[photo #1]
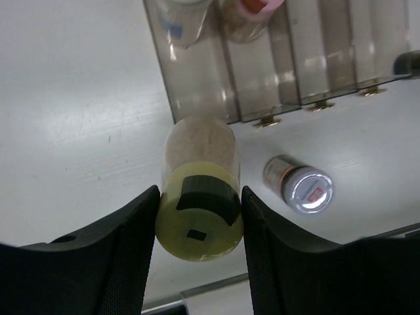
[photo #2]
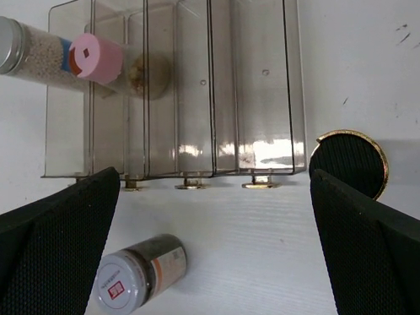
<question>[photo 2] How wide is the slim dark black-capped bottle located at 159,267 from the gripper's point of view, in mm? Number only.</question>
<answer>56</answer>
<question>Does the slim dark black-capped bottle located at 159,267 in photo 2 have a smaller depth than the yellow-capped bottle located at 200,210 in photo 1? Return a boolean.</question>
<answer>False</answer>
